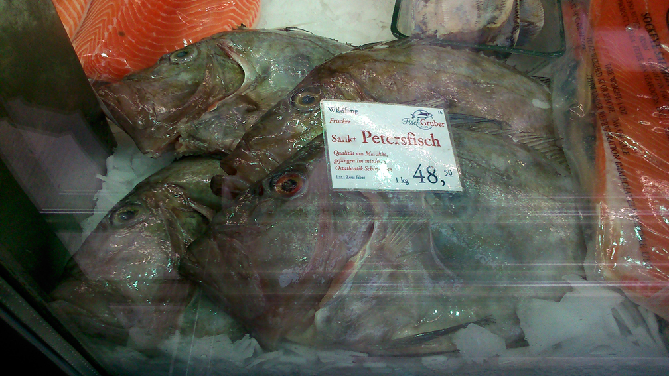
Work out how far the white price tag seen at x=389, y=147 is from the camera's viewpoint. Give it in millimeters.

339 mm

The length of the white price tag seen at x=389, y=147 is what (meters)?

0.103 m

